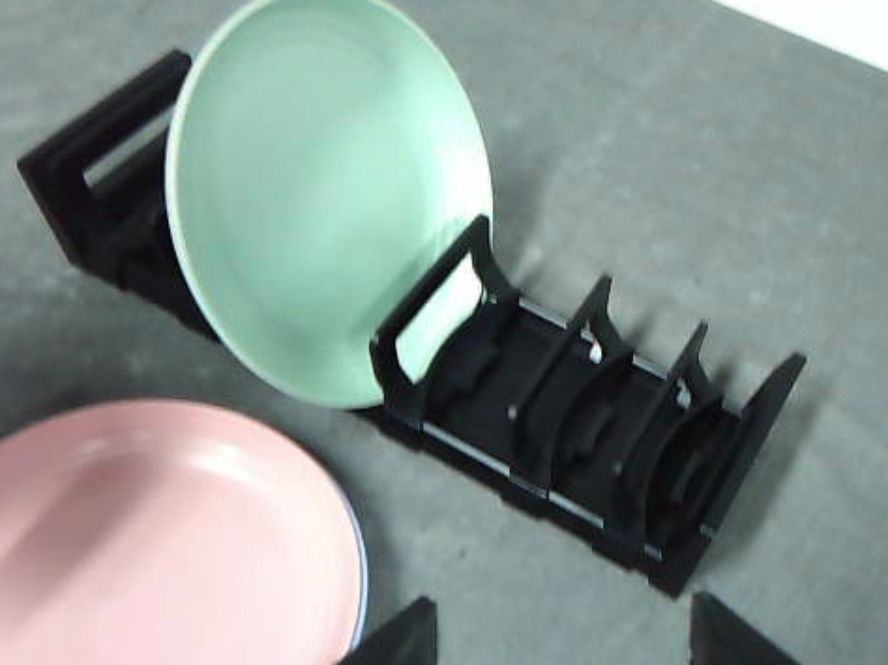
TCP delta to the green plate at 328,162 = Left by 11.9 centimetres; up by 3.9 centimetres; forward by 34.8 centimetres.
the pink plate at 158,559 left-right relation to gripper = Left.
